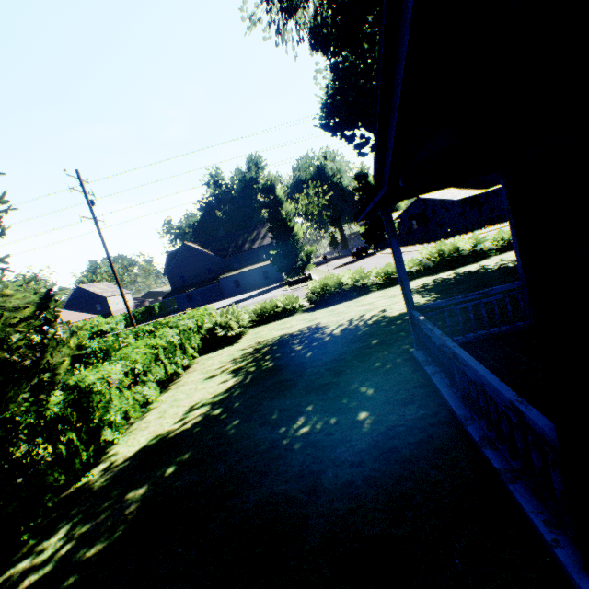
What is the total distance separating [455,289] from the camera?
12.1 metres

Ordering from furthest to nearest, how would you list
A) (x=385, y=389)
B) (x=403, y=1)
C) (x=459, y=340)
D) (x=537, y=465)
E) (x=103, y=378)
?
(x=103, y=378)
(x=459, y=340)
(x=385, y=389)
(x=537, y=465)
(x=403, y=1)

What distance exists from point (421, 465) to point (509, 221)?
5.42 meters

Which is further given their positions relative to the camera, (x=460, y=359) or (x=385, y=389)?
(x=385, y=389)

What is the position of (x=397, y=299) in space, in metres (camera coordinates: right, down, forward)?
(4.63, 0.23, 13.30)

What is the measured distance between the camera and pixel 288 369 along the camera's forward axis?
28.6 ft

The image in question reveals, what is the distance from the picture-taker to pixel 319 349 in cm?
970

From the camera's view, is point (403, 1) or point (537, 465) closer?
point (403, 1)

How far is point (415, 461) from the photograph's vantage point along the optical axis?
3.98 metres

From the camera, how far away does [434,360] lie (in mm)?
5812

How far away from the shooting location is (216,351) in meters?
13.8

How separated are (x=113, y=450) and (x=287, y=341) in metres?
6.48

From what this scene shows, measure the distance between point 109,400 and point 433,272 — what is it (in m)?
16.4

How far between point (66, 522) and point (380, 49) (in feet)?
24.3

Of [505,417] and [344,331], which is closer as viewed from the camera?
[505,417]

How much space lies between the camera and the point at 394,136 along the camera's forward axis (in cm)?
222

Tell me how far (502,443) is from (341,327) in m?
8.02

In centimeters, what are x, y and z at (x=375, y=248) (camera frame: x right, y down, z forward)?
(1604, -907, 5866)

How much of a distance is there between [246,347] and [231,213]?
58.5 metres

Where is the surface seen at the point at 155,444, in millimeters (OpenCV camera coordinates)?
(-3090, 3357, 6570)

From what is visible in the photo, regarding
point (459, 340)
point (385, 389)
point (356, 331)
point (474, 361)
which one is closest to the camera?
point (474, 361)

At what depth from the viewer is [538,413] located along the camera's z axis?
2559 millimetres

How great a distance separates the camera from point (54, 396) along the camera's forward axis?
248 inches
